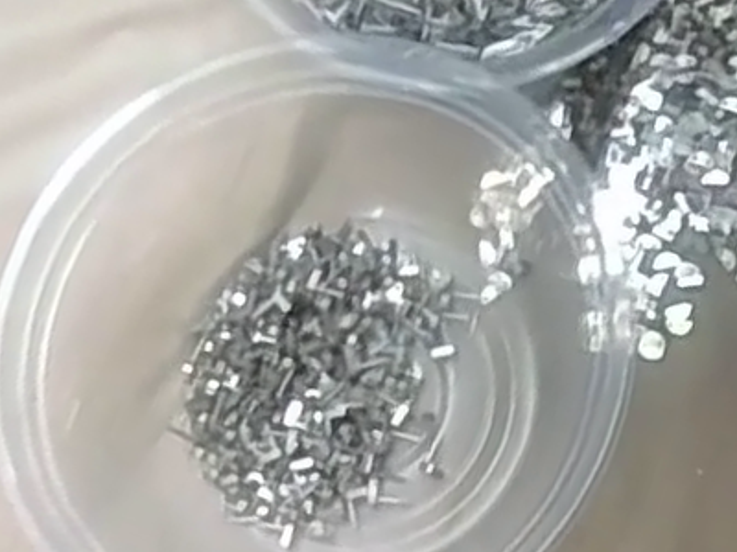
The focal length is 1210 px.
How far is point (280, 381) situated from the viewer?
305mm

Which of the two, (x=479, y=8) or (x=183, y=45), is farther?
(x=183, y=45)

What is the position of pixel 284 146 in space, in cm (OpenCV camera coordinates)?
(-2.1, -3.4, 32.0)

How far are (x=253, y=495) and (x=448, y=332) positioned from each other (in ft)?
0.206

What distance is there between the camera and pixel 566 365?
293 millimetres

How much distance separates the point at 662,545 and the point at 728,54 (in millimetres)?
128

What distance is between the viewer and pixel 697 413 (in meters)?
0.287

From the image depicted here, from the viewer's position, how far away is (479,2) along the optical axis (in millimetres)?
302

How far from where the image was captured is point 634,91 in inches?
12.36

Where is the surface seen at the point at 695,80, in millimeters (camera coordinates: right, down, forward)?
(85, -51, 309)

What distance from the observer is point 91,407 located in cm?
30.8

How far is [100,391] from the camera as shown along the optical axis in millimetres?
310

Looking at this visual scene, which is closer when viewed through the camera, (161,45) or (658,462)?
(658,462)

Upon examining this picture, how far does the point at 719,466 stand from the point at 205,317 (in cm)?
13.4

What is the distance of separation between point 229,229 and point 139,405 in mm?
51

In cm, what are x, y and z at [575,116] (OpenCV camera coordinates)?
(5.5, -4.3, 32.0)

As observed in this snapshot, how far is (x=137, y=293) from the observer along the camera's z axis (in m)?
0.318

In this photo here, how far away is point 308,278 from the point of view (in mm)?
312

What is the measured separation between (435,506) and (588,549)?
1.51 inches

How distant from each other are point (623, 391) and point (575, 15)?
0.093 metres

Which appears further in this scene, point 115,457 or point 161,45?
point 161,45
